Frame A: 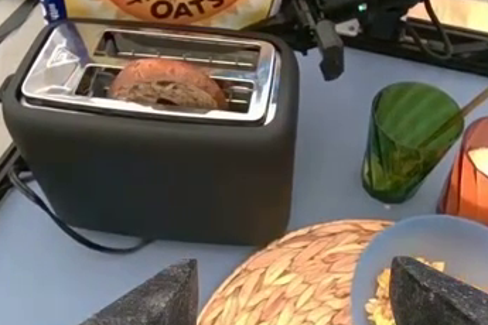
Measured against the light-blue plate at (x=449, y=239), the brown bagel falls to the left in the image.
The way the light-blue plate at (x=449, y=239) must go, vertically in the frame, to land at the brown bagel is up.
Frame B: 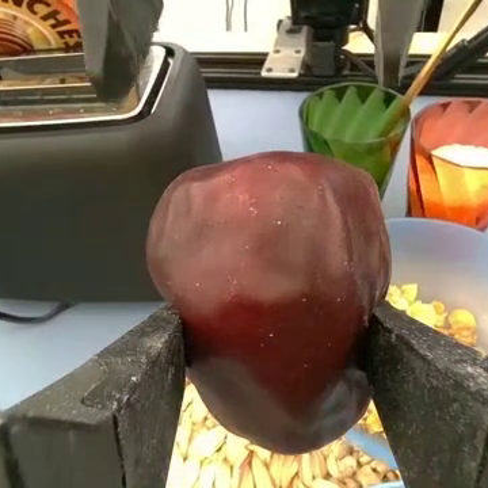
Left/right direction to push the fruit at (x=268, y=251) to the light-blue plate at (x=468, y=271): right.
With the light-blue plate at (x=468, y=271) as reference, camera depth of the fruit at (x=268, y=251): closer.
